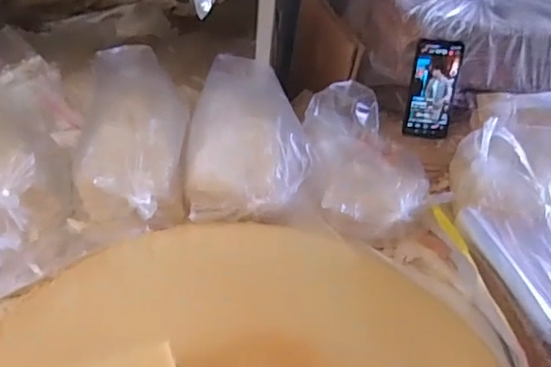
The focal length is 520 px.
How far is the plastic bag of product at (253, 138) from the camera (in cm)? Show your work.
Edge pixels: (243, 57), (243, 220)
Physical span parallel to the image plane ≈ 24.3 cm
Span in the image = 220 − 57 = 163 px
Depth = focal length × physical span / span in the image = 520 × 24.3 / 163 = 77.5 cm
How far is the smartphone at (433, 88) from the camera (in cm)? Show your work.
Edge pixels: (441, 40), (424, 138)
Physical span parallel to the image plane ≈ 16.5 cm
Span in the image = √((441 − 424)² + (138 − 40)²) = 99 px
Depth = focal length × physical span / span in the image = 520 × 16.5 / 99 = 86.7 cm
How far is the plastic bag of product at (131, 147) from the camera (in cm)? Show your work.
Edge pixels: (138, 45), (125, 225)
Physical span parallel to the image plane ≈ 25.5 cm
Span in the image = √((138 − 125)² + (225 − 45)²) = 180 px
Depth = focal length × physical span / span in the image = 520 × 25.5 / 180 = 73.7 cm
